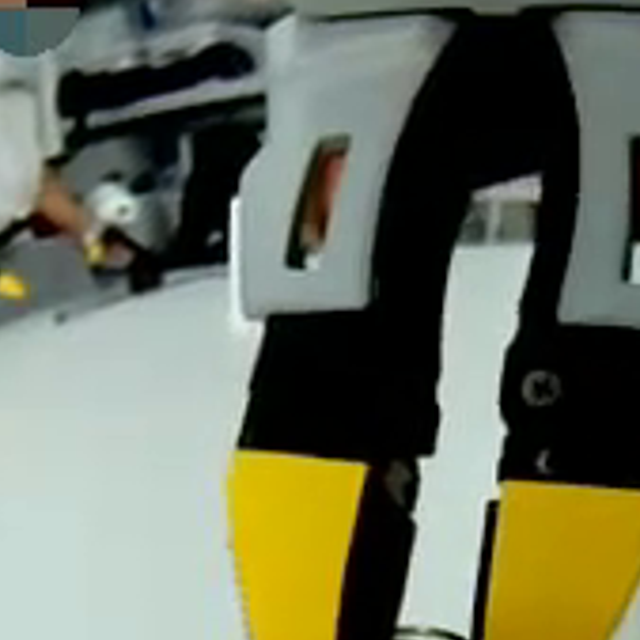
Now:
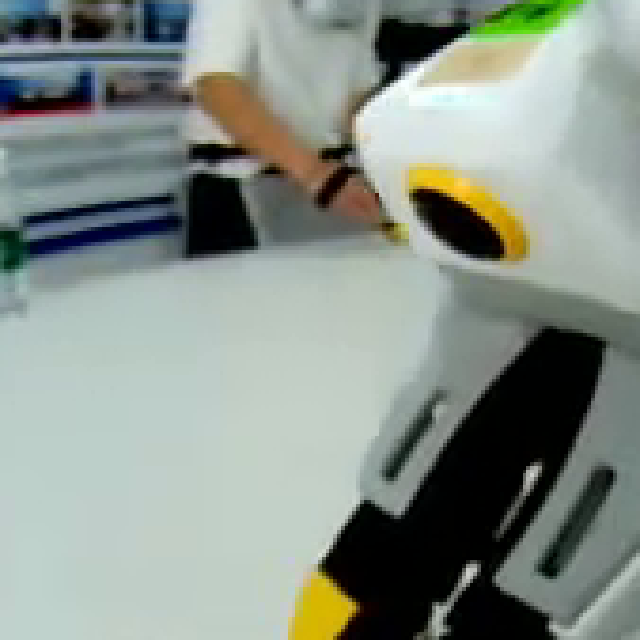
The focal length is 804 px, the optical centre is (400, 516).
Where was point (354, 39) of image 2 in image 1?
[31, 98]
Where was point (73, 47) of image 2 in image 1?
out of view
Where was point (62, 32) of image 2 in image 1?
out of view
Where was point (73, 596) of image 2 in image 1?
out of view
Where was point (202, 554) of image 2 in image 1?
out of view
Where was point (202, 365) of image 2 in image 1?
out of view
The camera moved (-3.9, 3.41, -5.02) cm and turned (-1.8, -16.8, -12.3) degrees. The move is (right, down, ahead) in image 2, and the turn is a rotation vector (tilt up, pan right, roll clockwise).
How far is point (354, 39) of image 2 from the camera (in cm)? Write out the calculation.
Same point in image 1: (31, 98)
Lens distortion: too large to triangulate
Depth by eye ≈ 139.4 cm
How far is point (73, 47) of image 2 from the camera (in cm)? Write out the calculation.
Same point in image 1: out of view, so can't triangulate
Depth by eye ≈ 200.8 cm
